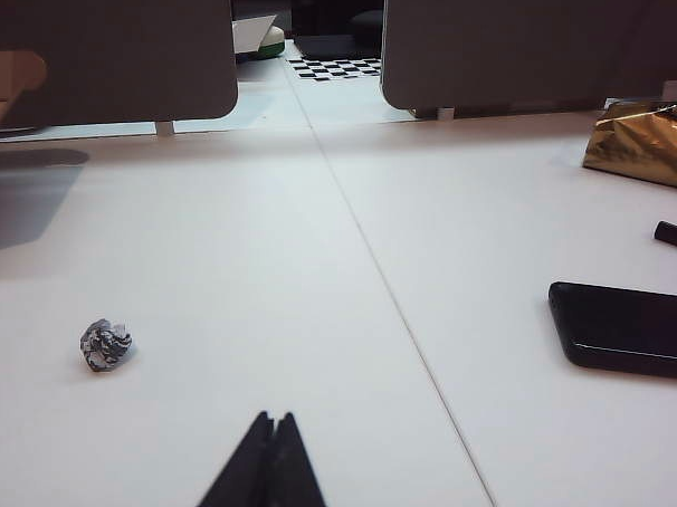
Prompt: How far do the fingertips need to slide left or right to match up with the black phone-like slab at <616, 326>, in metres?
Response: 0.193 to the right

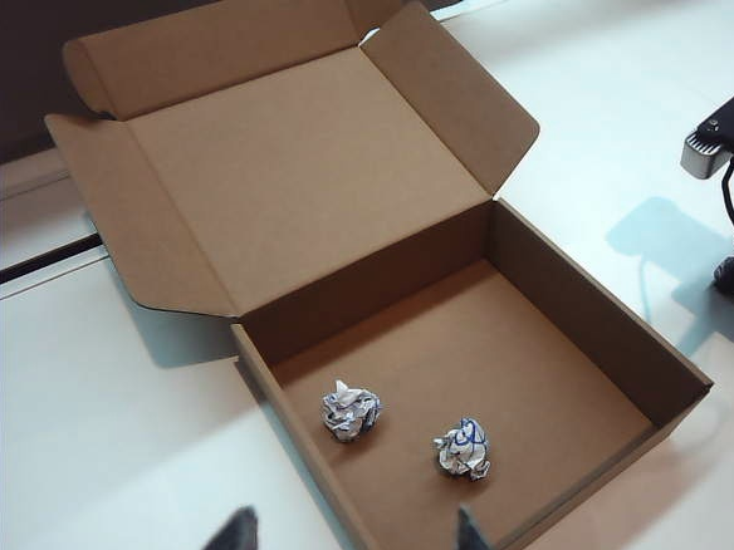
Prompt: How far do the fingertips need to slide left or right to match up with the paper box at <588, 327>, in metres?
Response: 0.125 to the right

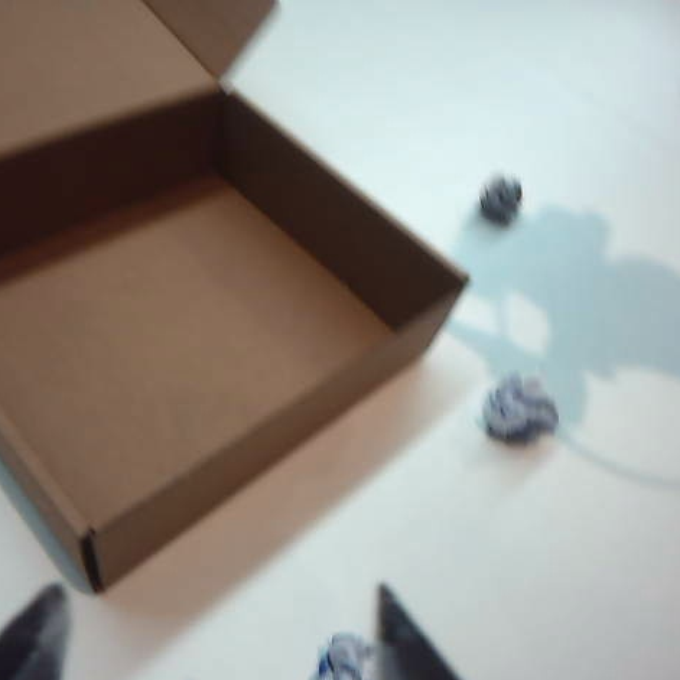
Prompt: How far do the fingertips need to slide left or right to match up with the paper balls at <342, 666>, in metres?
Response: 0.031 to the right

